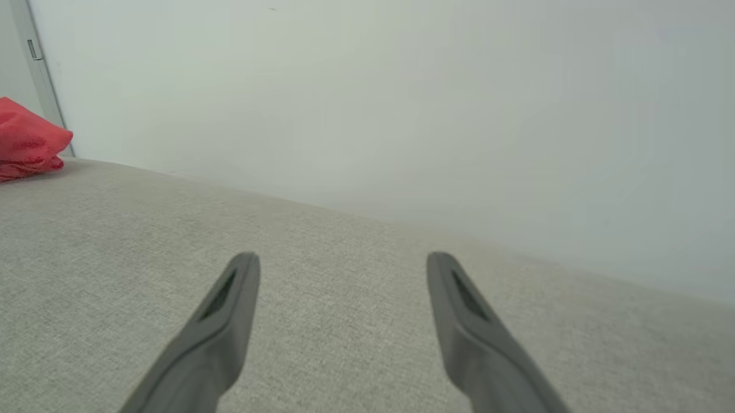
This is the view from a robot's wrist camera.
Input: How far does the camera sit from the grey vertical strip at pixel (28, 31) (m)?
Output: 0.725
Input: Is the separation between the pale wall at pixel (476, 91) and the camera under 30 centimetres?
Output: no
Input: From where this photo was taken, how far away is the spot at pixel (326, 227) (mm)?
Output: 324
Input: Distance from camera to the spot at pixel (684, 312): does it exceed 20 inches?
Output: no
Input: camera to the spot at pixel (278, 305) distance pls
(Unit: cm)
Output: 21.8
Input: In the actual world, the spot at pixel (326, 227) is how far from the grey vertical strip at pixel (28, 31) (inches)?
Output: 31.0
